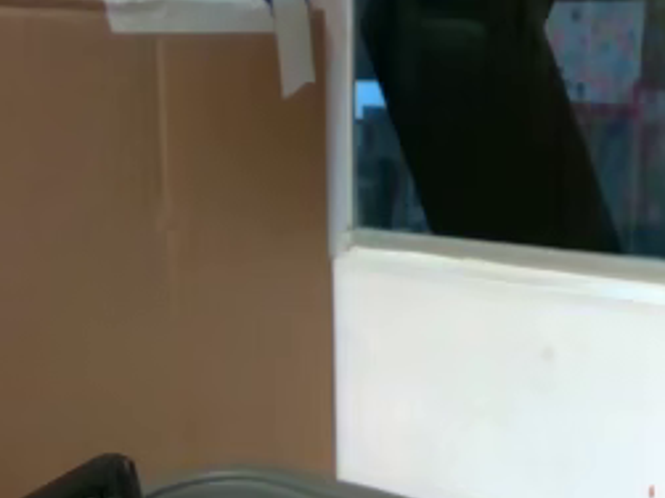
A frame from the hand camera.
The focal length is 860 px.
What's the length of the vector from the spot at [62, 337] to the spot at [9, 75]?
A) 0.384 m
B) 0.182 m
B) 0.182 m
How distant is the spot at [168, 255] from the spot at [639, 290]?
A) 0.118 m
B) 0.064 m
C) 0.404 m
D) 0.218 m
C) 0.404 m
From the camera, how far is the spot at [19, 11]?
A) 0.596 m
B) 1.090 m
A) 0.596 m
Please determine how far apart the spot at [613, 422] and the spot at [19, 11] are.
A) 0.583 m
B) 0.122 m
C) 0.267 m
A) 0.583 m
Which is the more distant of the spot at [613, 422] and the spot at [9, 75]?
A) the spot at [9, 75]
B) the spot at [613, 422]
B) the spot at [613, 422]
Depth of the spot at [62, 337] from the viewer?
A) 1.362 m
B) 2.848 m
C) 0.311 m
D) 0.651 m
D) 0.651 m
